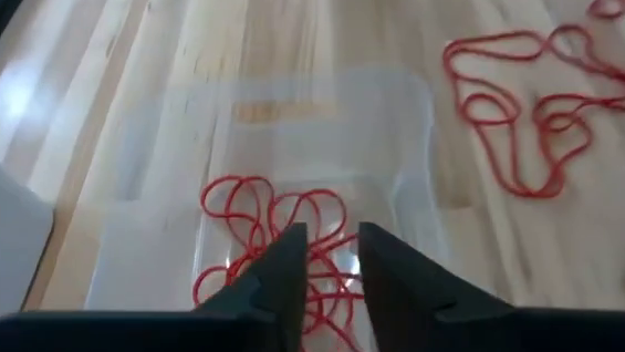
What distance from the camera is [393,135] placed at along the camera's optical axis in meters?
0.245

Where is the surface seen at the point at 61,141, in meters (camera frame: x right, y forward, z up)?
(-0.191, 0.266, 0.027)

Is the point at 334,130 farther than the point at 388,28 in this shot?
No

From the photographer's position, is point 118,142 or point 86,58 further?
point 86,58

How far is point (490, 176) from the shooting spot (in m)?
0.224

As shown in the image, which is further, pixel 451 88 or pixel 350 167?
pixel 451 88

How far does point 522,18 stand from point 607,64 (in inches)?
2.80

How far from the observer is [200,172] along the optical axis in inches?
9.56

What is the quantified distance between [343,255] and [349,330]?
40mm

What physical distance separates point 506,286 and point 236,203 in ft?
0.529

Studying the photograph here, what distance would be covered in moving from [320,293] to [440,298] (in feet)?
0.460

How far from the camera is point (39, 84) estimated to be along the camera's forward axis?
300mm

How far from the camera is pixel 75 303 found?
0.668ft

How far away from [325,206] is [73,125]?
209mm

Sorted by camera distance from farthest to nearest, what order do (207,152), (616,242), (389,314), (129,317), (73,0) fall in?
(73,0) > (207,152) > (616,242) > (389,314) > (129,317)

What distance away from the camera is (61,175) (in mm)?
250

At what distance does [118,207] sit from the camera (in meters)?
0.234

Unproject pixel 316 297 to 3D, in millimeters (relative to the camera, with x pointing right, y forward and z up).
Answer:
(2, 192, -65)

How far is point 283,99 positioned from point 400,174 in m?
0.105

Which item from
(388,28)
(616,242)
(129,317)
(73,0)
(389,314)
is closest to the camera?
(129,317)

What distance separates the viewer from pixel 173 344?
0.115 ft

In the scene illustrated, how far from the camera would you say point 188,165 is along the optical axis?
0.246 meters

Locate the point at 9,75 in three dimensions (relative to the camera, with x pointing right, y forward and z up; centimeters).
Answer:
(-26.9, 30.9, 8.9)
